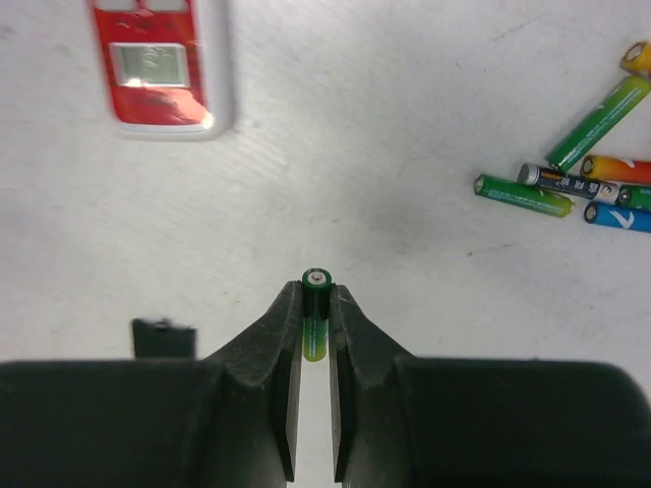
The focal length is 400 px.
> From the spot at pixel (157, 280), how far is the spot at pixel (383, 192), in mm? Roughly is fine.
About 135 mm.
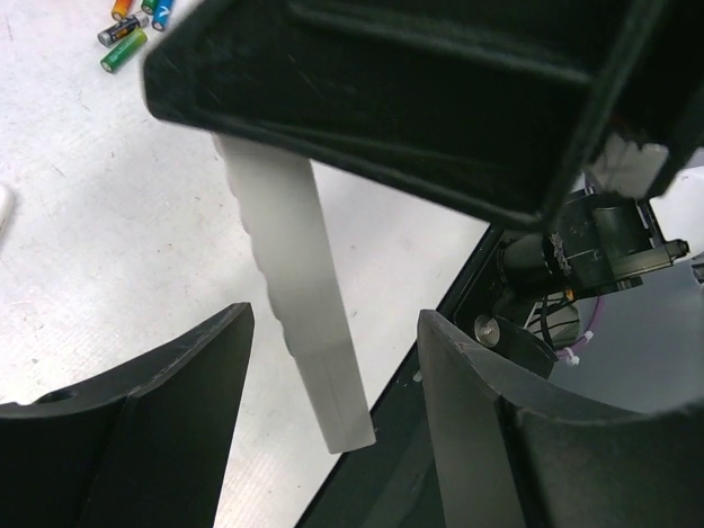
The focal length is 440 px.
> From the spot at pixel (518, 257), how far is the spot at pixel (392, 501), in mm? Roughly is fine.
About 238 mm.
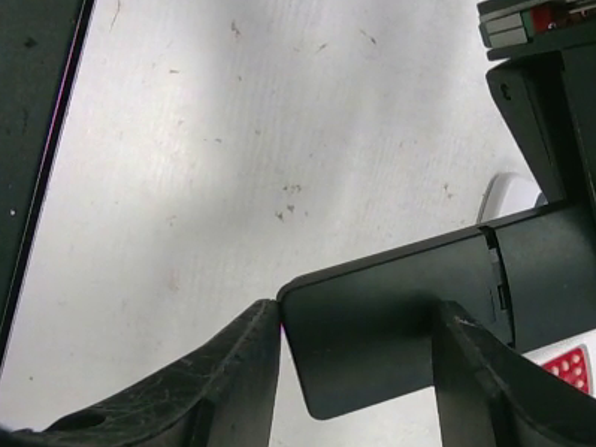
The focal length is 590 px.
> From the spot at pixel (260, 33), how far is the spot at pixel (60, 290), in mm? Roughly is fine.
About 164 mm.
